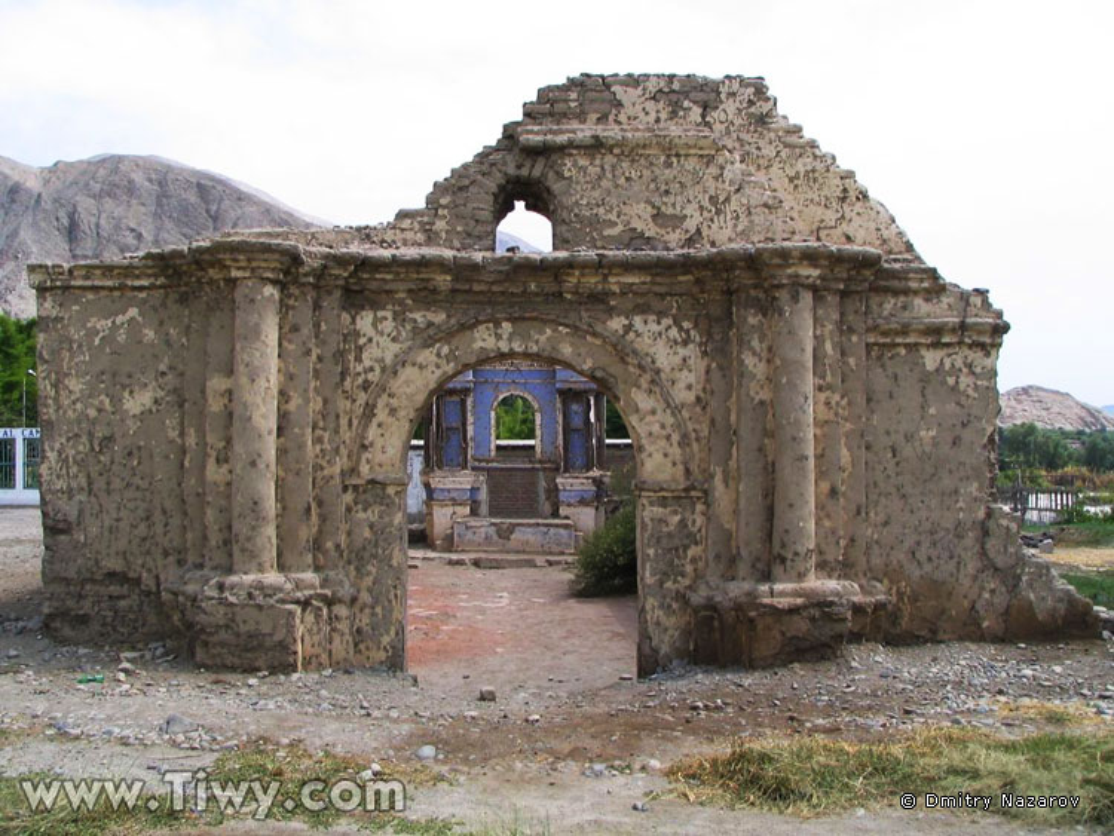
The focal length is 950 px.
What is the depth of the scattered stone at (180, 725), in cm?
568.9
